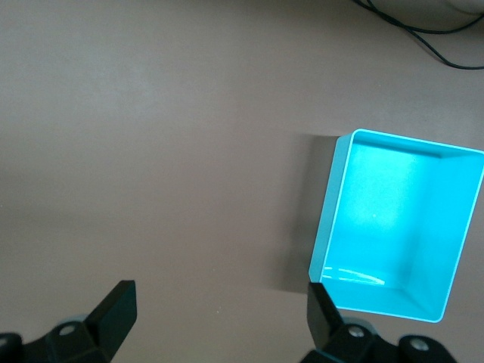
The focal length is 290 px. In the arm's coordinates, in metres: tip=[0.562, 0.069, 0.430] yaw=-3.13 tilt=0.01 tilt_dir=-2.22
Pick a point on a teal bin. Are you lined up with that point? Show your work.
Teal bin: pixel (333, 219)
Where the gripper would land: (235, 188)
Error right in the picture ≈ 0.175 m
Error up in the picture ≈ -0.046 m
Picture right, in the arm's axes = (cos(yaw), sin(yaw)) = (cos(-3.13), sin(-3.13)) = (-1.000, -0.012)
Picture up, in the arm's axes = (-sin(yaw), cos(yaw)) = (0.012, -1.000)
Move = error right · picture right + error up · picture up = 0.175 · (-1.000, -0.012) + (-0.046) · (0.012, -1.000) = (-0.176, 0.044) m
Goal = tip + move = (0.562, 0.069) + (-0.176, 0.044) = (0.386, 0.113) m
Distance to move = √((-0.176)² + 0.044²) = 0.181 m
Lined up (within 0.02 m)? 0.181 ≥ 0.02, so no
